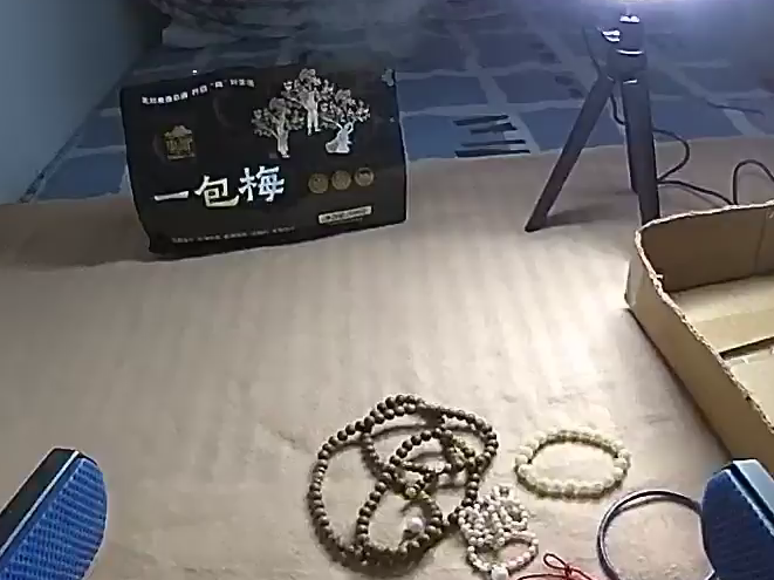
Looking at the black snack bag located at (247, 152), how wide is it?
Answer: 148 mm.
